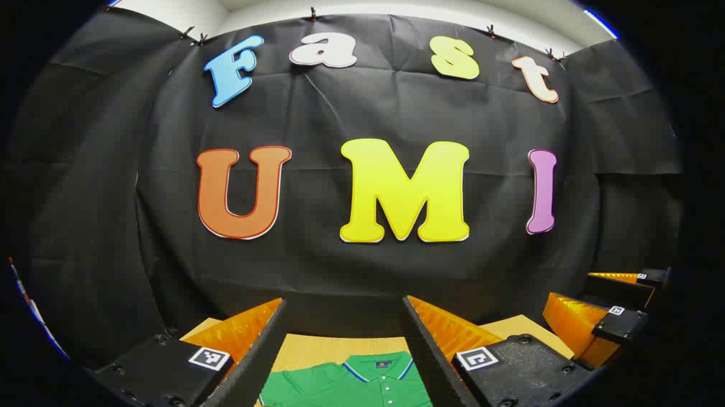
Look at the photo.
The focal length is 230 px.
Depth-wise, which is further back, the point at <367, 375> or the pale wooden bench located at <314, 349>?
Looks like the pale wooden bench located at <314, 349>.
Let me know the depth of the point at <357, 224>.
Roughly 55.7 cm from the viewpoint.
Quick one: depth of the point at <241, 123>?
Looks like 58.1 cm.
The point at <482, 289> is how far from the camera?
Around 54.9 cm.
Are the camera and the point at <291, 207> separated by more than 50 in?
no
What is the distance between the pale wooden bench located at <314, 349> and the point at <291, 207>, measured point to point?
About 44.3 cm, straight-line.
